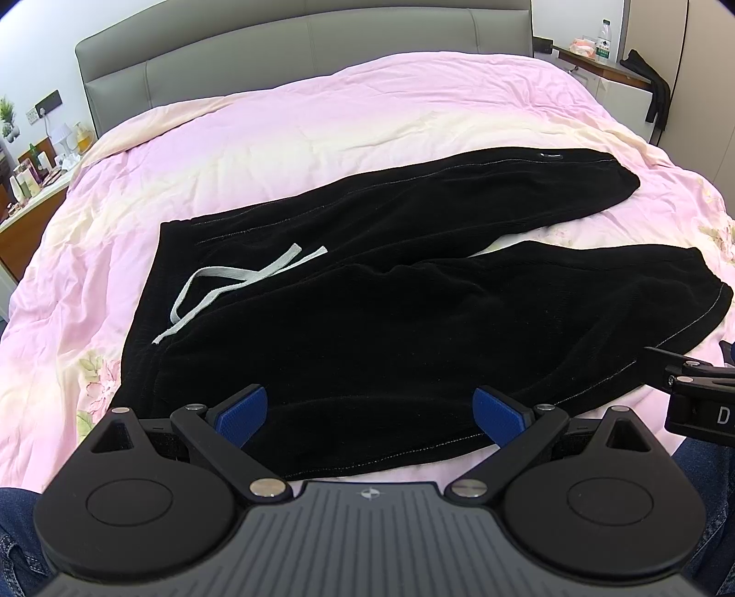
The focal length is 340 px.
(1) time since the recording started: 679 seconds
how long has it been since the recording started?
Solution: it's been 679 seconds since the recording started.
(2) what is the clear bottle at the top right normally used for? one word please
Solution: drinking
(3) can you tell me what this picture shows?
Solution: a pair of black trousers with a white drawstring is laid out on a pink and cream bed, with a gripper in the foreground.
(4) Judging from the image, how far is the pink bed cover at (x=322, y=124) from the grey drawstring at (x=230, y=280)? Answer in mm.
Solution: 466
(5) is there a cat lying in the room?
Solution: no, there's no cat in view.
